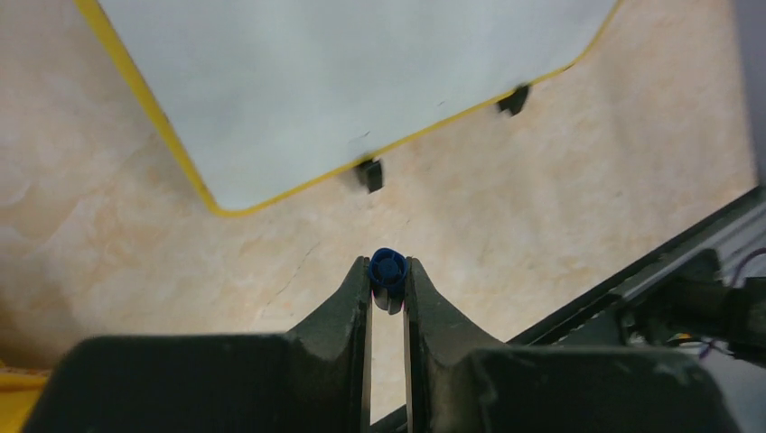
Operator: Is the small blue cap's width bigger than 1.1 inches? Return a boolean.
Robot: false
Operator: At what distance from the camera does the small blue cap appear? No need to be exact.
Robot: 5 inches
